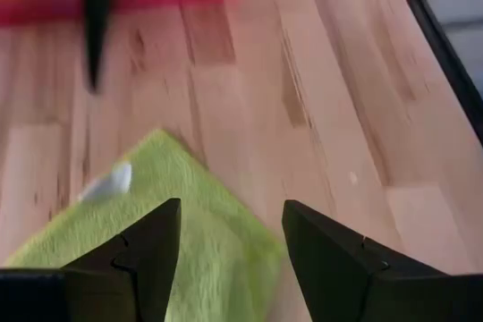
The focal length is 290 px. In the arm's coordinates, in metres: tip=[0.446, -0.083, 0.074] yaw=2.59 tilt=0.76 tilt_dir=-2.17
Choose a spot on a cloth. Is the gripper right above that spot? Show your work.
Cloth: at (232, 251)
Where the gripper would land: (222, 245)
Offset right in the picture: about 0.006 m
Offset up in the picture: about -0.004 m
Picture right, in the arm's axes = (cos(yaw), sin(yaw)) = (cos(2.59), sin(2.59)) = (-0.852, 0.524)
Picture up, in the arm's axes = (-sin(yaw), cos(yaw)) = (-0.524, -0.852)
Move = offset right * picture right + offset up * picture up = 0.006 * (-0.852, 0.524) + (-0.004) * (-0.524, -0.852) = (-0.003, 0.007) m
Goal = tip + move = (0.446, -0.083) + (-0.003, 0.007) = (0.443, -0.076) m
Length of the move = sqrt((-0.003)^2 + 0.007^2) = 0.008 m
Lined up (within 0.02 m)? 0.008 < 0.02, so yes
